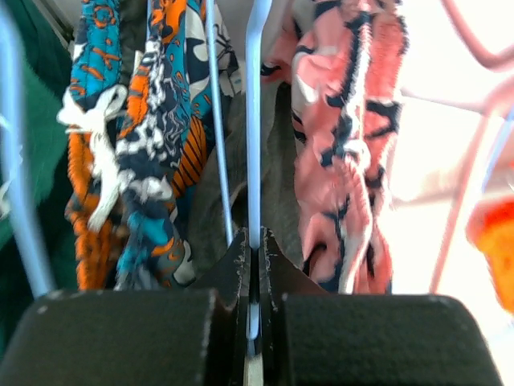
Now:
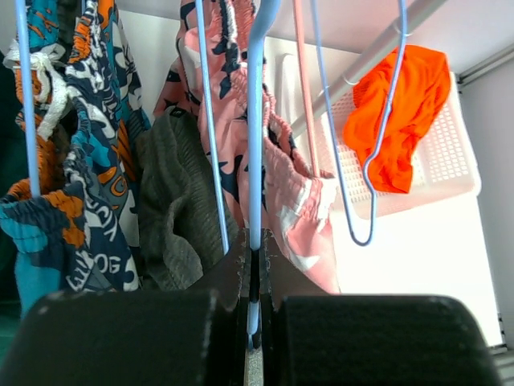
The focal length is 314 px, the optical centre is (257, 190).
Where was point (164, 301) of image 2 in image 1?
on the gripper
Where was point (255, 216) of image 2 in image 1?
moved
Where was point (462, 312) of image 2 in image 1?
on the gripper
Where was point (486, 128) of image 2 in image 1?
out of view
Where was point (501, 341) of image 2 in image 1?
out of view
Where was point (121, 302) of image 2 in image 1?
on the gripper
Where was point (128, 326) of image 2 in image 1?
on the gripper
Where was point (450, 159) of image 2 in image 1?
out of view
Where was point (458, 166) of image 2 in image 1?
out of view
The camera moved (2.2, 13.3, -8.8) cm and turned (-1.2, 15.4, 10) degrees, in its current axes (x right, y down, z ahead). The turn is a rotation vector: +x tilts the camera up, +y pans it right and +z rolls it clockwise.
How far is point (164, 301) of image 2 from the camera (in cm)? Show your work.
Same point in image 1: it moves with the camera, so can't triangulate
Estimated depth ~ 3.3 cm
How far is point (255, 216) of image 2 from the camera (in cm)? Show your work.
Same point in image 1: it moved, so can't triangulate
Estimated depth ~ 12.8 cm
